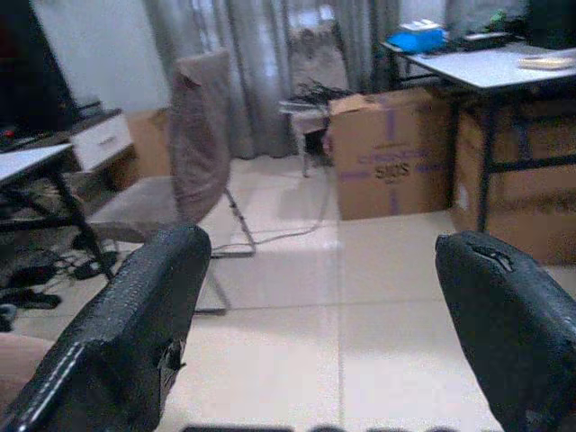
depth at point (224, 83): 121.0 cm
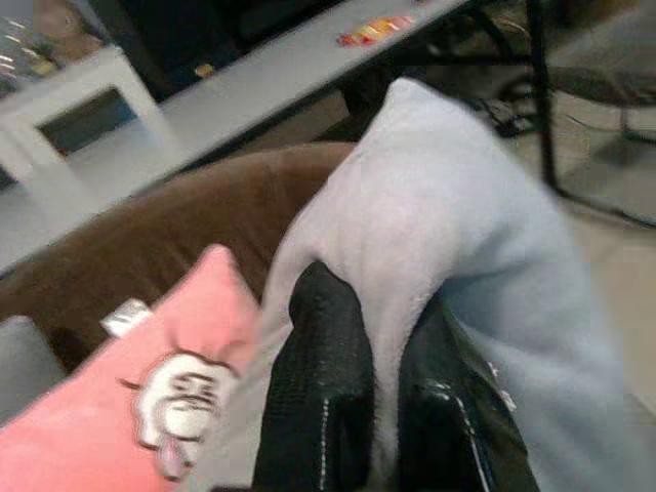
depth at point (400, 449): 6.2 cm
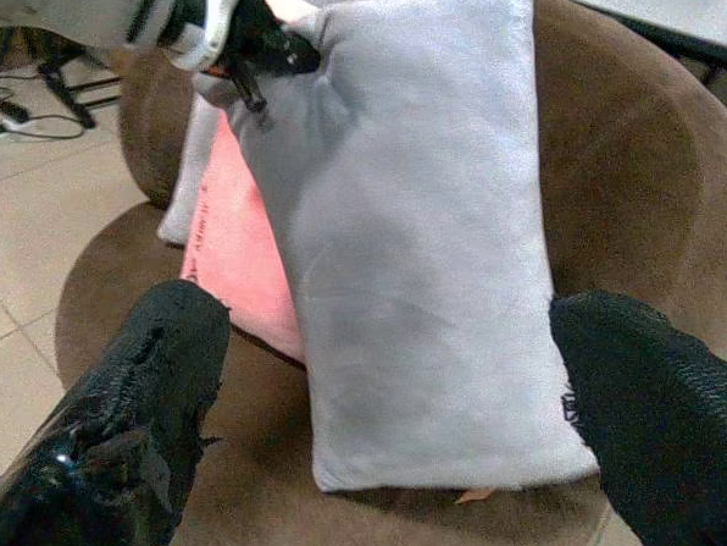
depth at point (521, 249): 43.4 cm
